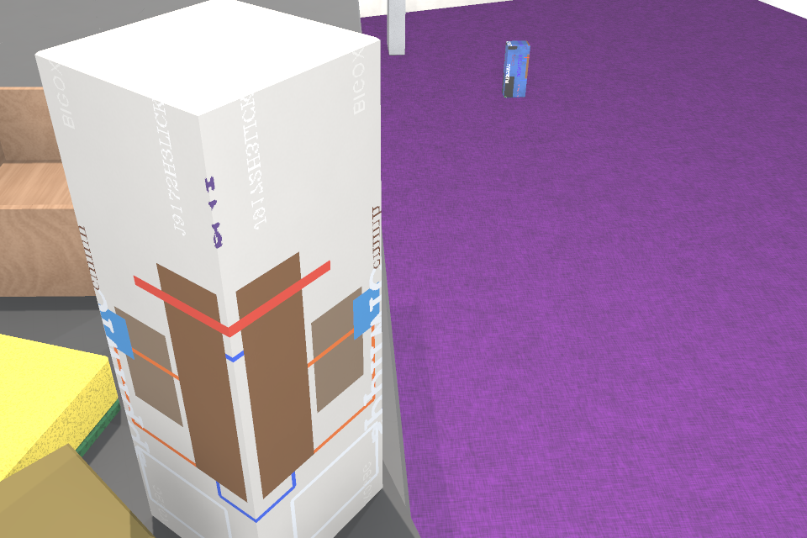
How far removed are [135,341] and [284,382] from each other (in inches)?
2.07

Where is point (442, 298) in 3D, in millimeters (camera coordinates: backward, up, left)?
(-1998, -72, -97)

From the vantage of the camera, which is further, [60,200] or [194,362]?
[60,200]

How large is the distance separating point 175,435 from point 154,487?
48 mm

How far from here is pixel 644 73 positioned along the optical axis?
3275 mm

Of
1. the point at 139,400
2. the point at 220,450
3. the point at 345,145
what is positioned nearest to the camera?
the point at 345,145

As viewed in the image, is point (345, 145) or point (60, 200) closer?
point (345, 145)

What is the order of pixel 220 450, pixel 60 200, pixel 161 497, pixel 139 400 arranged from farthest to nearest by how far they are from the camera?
pixel 60 200, pixel 161 497, pixel 139 400, pixel 220 450

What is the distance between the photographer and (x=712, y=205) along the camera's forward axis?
2.393 m

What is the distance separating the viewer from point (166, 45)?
0.743 feet

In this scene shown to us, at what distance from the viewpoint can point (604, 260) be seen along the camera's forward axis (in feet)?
7.039

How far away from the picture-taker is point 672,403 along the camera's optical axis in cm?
170.0

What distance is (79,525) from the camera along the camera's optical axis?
0.850 feet

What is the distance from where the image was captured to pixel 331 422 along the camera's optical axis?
290 mm

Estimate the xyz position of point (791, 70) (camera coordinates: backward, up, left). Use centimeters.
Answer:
(-332.4, 81.9, -159.8)

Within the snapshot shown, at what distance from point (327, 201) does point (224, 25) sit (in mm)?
61

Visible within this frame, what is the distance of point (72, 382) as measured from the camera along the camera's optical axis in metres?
0.349

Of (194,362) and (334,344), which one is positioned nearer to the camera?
(194,362)

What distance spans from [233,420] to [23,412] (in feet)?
0.445

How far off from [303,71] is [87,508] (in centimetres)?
16.0

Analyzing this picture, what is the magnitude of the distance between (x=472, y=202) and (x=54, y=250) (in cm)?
200.3

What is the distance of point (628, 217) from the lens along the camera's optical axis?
2331 mm

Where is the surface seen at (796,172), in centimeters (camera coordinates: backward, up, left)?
(-257.2, 30.7, -125.2)
